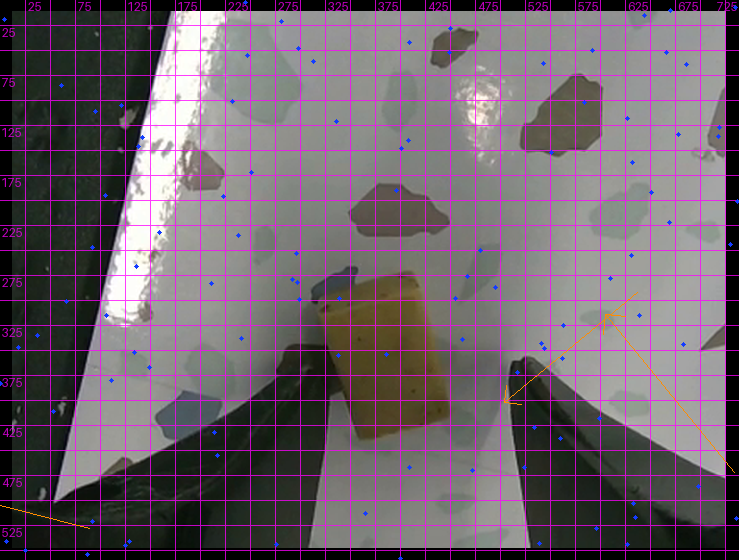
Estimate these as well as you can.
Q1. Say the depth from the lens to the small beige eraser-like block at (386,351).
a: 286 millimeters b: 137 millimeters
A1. b

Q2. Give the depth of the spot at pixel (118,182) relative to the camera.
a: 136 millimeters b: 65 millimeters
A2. a

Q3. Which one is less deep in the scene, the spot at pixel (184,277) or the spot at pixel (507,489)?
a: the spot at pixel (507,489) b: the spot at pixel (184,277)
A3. b

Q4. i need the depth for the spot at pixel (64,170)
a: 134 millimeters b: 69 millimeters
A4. a

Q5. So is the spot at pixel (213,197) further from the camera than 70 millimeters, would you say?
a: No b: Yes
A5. b

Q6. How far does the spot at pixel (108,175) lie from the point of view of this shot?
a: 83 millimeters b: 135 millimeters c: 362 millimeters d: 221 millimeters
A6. b

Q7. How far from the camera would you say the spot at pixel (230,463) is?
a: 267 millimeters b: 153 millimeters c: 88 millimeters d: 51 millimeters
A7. c

